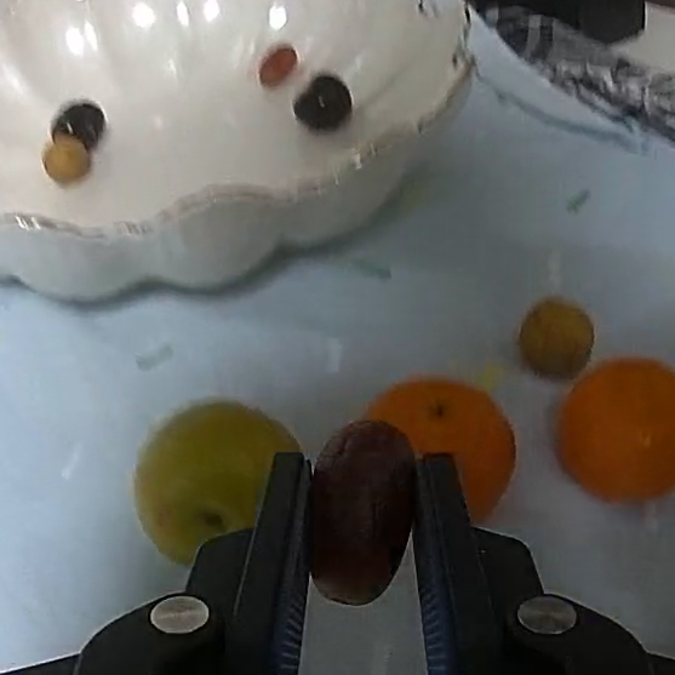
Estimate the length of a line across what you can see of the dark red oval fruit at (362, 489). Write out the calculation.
Actual size ≈ 3.0 cm
Opposite edges: (362, 421), (362, 604)
Size in pixels = 604 - 421 = 183 px
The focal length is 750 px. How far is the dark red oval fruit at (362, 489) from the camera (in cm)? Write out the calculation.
Distance from the camera = focal length × actual size / size in pixels = 750 × 3.0 / 183 = 12.3 cm
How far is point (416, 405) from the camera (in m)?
0.199
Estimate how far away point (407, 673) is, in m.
0.173
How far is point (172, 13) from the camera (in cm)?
41.0
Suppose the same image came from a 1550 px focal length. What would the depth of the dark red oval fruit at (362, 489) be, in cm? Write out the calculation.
Distance from the camera = focal length × actual size / size in pixels = 1550 × 3.0 / 183 = 25.4 cm
